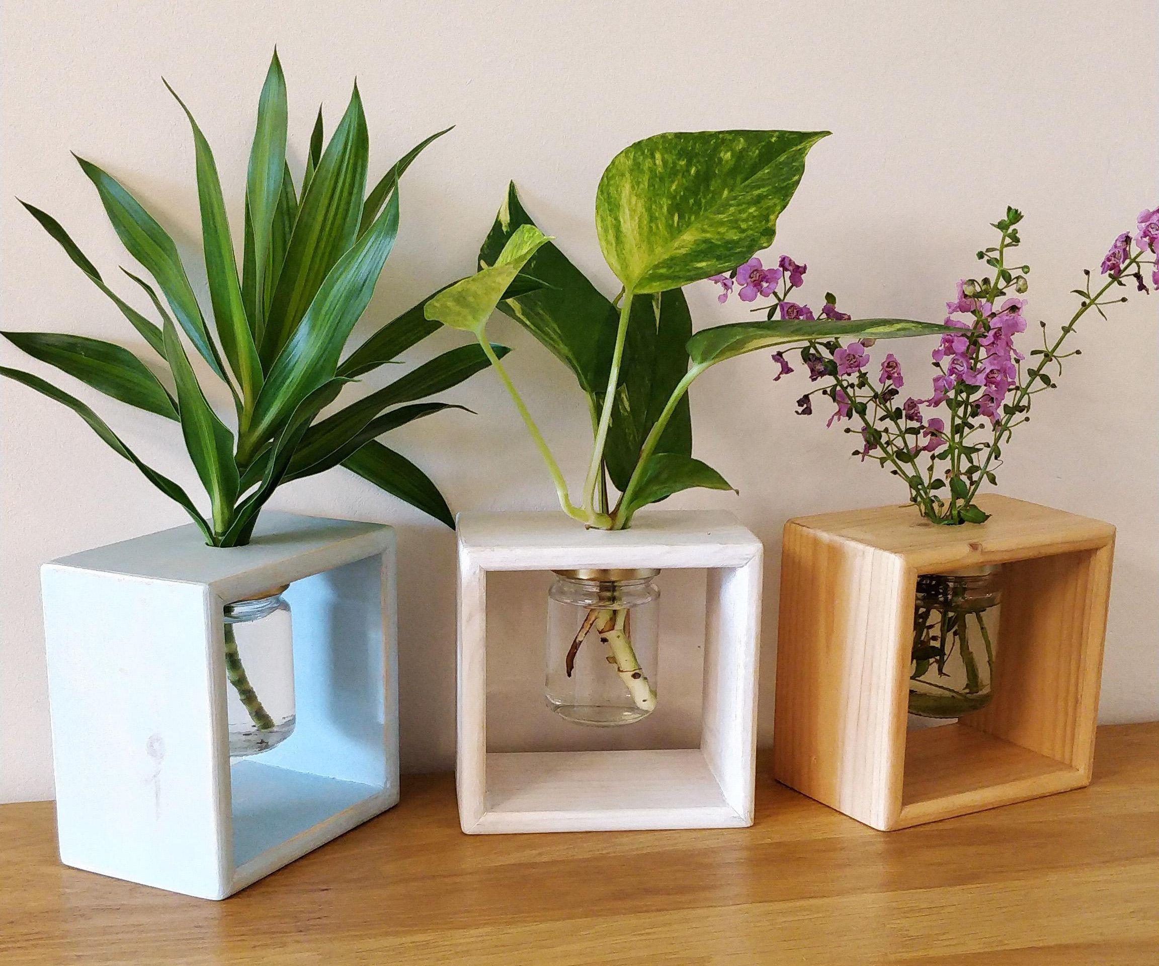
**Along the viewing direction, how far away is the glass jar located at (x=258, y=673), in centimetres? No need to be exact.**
67 cm.

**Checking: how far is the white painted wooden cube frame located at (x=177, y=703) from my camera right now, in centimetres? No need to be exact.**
It's about 61 cm away.

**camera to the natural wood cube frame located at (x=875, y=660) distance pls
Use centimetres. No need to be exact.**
Around 68 cm.

